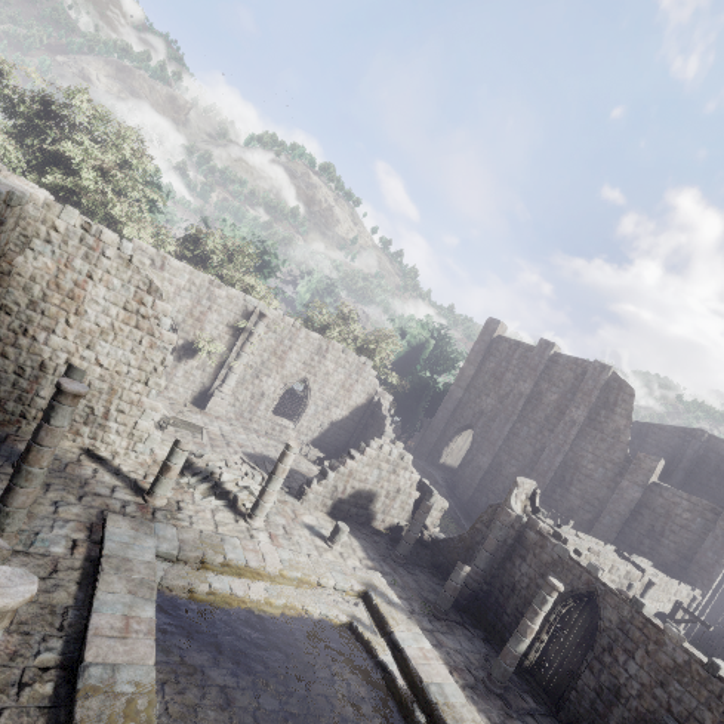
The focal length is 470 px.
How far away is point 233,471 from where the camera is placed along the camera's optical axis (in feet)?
63.0

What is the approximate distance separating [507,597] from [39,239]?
2023cm

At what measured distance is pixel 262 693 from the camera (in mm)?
10354

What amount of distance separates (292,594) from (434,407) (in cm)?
2709

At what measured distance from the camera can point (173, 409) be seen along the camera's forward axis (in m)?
25.5

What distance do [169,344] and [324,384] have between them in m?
14.1

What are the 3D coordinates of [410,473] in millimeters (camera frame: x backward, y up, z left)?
(-22959, -5581, -2479)

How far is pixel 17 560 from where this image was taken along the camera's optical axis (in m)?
10.7

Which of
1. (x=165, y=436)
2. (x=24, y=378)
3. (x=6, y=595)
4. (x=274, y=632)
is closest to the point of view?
(x=6, y=595)

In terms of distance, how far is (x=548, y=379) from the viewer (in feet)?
104

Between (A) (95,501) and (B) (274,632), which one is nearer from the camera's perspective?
(B) (274,632)

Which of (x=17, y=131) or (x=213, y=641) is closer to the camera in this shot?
(x=213, y=641)

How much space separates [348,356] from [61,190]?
16538 millimetres

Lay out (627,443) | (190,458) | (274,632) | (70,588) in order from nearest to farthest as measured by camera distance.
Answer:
(70,588) → (274,632) → (190,458) → (627,443)

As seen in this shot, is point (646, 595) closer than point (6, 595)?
No

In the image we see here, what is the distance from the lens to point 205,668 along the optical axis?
33.9ft

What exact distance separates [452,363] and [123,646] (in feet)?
128

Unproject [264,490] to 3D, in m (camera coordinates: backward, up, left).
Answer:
(-17.05, -4.69, 3.44)

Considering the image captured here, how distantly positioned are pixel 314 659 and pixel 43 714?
6302 mm

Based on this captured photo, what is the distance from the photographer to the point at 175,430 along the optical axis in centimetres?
2273

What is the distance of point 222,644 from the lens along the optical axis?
37.0 feet

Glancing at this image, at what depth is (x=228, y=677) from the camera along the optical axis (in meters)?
10.4

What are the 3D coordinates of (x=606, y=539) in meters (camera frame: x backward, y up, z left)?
(-25.66, -10.39, -14.24)
